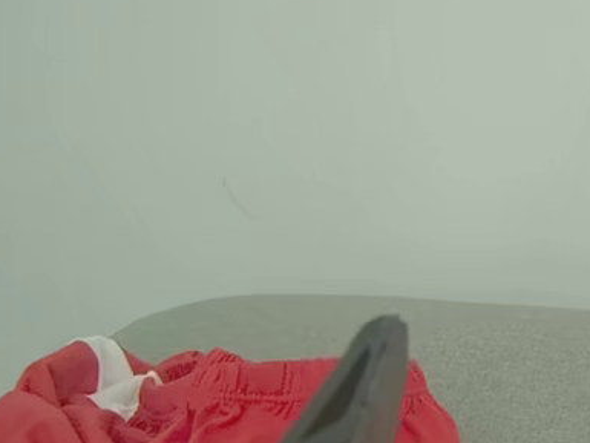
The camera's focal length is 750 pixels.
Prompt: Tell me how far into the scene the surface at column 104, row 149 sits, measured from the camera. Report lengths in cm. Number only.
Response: 74.3

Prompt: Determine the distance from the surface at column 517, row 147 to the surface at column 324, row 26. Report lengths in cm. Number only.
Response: 18.1

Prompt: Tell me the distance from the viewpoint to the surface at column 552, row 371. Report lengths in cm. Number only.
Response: 39.2

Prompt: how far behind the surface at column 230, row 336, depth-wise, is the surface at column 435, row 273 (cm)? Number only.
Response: 15.2

